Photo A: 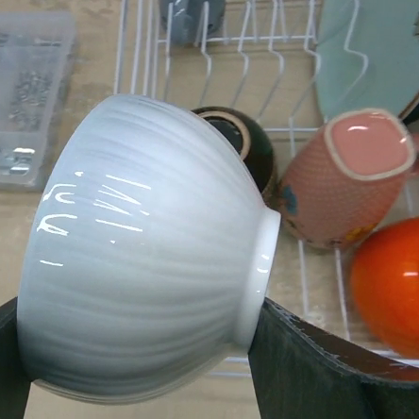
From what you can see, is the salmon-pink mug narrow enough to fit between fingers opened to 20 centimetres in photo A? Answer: yes
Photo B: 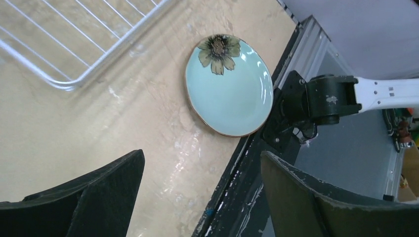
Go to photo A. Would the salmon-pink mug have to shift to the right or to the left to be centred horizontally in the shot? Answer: left
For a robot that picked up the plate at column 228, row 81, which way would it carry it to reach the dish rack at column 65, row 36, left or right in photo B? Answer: left
